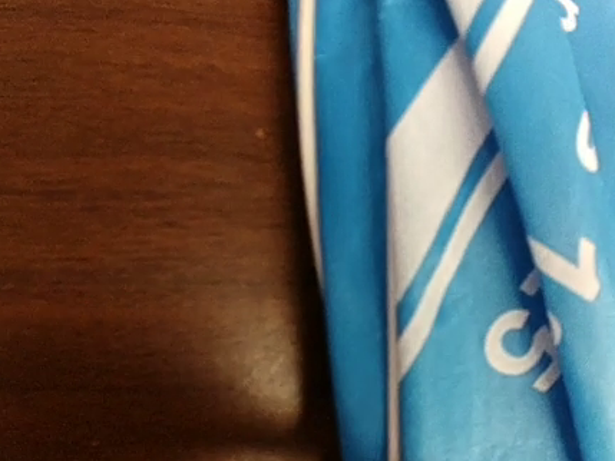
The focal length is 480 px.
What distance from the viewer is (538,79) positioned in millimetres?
80

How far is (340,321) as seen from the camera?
89 mm

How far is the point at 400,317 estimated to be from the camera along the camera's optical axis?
0.279ft

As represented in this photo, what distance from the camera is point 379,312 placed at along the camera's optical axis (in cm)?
8.7

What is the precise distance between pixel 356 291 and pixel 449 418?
0.031m

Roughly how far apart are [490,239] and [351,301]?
0.094 ft

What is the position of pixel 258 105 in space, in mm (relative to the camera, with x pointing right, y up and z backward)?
(-10, 24, -92)

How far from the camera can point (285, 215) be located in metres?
0.094

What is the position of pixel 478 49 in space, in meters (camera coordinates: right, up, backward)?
(0.030, 0.034, -0.080)

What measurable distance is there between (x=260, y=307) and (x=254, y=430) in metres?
0.025

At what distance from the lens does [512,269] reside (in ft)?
0.281

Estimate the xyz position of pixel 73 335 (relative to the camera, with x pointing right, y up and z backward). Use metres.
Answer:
(-0.041, -0.017, -0.076)

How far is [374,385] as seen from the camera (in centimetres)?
8.7

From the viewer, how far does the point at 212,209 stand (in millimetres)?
88

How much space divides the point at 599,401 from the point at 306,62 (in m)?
0.089

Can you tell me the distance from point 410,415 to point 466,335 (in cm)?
1.9

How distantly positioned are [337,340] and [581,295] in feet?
0.157

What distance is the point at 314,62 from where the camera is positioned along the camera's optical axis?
8.9 cm
